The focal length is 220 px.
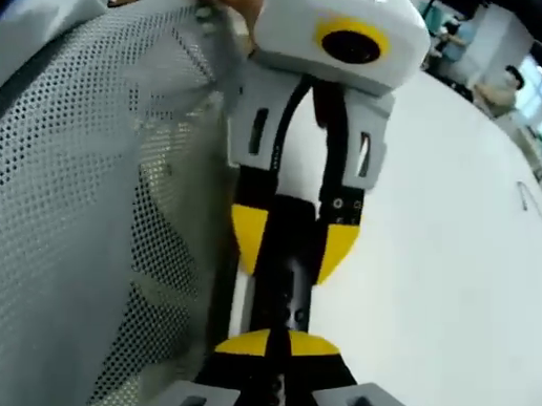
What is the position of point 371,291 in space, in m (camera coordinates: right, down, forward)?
(0.077, 0.067, 0.149)

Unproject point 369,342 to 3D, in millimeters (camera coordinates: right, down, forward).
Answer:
(73, 102, 129)

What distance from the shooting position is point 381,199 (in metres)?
0.195

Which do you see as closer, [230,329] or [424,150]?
[230,329]

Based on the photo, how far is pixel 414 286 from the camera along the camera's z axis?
154 mm

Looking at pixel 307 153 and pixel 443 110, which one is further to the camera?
pixel 443 110

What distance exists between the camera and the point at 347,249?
0.429 feet

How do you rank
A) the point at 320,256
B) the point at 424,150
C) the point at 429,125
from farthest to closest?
the point at 429,125
the point at 424,150
the point at 320,256

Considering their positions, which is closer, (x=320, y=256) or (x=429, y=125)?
(x=320, y=256)

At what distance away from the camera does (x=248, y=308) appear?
0.436ft

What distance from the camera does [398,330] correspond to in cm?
13.4

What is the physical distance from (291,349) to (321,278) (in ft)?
0.214

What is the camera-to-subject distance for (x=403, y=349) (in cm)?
12.5

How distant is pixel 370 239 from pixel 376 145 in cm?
8.6

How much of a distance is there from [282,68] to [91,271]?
161mm

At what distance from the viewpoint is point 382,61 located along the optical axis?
2.86 inches

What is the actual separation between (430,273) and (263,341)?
17.1 cm

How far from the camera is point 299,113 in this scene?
0.797 ft

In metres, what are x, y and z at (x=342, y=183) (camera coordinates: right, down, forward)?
(0.042, -0.012, 0.125)

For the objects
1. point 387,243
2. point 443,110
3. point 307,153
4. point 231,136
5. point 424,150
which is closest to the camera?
point 231,136

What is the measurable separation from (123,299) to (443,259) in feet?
0.921

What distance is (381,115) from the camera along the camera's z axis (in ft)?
0.381

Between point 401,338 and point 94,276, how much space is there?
0.741 ft
